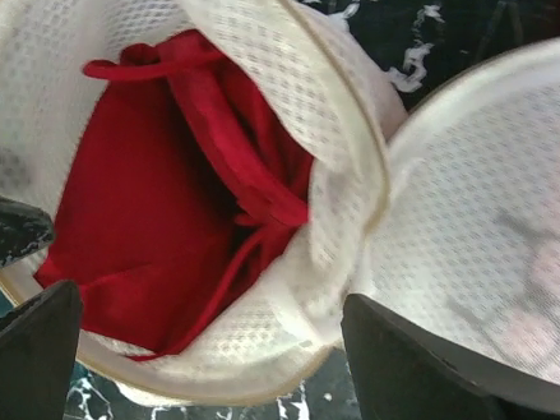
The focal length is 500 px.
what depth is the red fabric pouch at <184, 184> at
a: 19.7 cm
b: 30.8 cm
a
